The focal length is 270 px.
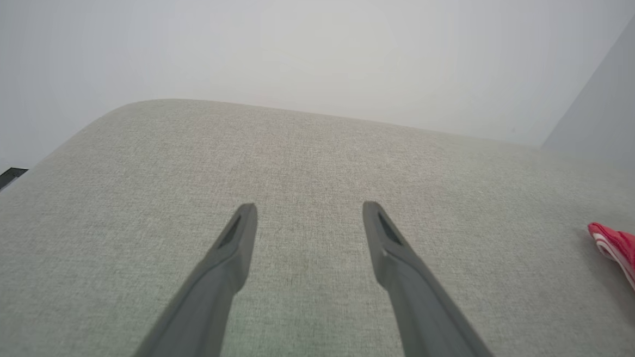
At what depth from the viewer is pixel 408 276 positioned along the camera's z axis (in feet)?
0.239

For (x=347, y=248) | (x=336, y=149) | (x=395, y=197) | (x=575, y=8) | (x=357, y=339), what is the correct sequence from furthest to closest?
1. (x=575, y=8)
2. (x=336, y=149)
3. (x=395, y=197)
4. (x=347, y=248)
5. (x=357, y=339)

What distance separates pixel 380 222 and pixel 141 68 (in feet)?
2.106

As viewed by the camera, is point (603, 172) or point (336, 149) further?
point (603, 172)

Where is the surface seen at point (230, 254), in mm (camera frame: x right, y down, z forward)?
(-27, 23, 82)

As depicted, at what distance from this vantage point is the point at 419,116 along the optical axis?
61.6 centimetres

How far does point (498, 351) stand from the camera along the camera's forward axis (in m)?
0.165

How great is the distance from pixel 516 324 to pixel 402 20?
1.672 feet

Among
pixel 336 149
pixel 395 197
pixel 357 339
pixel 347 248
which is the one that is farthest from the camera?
pixel 336 149

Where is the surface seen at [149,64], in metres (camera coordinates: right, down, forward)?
(-0.350, -0.238, 0.533)

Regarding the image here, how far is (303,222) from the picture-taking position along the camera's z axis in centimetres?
21.8

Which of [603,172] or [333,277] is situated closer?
[333,277]

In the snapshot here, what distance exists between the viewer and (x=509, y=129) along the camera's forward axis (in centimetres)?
64.3

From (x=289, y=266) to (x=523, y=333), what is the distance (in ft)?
0.523

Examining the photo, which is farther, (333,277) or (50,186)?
(50,186)

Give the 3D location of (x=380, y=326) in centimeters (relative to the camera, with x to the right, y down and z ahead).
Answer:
(3.8, 9.0, 16.6)

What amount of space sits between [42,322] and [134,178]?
0.426ft

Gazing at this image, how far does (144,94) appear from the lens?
57.0 centimetres

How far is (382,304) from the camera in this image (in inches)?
6.91

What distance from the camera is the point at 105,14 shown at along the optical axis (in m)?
0.474

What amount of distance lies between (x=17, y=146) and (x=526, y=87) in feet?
4.128

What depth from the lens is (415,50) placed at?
0.528 m

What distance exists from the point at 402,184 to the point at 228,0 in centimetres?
45.9
